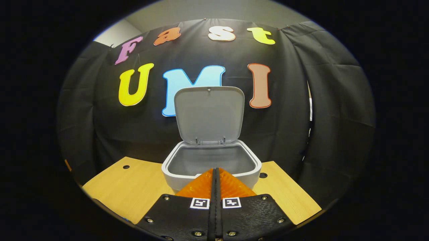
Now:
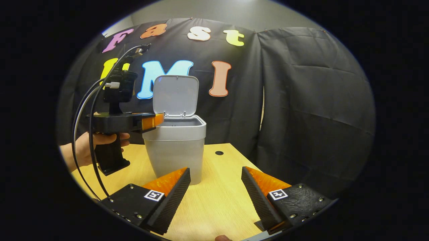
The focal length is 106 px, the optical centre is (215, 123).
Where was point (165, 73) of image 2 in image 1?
[193, 83]
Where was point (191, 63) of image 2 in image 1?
[222, 69]
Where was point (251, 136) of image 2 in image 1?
[297, 151]
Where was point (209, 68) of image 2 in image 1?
[245, 73]
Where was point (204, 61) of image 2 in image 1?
[237, 64]
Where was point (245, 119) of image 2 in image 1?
[292, 132]
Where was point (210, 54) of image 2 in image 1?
[242, 55]
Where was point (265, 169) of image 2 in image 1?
[307, 187]
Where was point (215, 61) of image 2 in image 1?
[251, 64]
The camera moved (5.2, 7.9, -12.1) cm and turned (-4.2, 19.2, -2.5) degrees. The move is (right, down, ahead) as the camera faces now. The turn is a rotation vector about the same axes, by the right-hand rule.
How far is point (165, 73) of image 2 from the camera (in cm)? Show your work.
In image 1: (193, 83)
Lens distortion: too large to triangulate
Estimated depth ~ 53.7 cm
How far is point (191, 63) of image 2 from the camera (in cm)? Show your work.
In image 1: (222, 69)
Lens distortion: too large to triangulate
Estimated depth ~ 56.9 cm
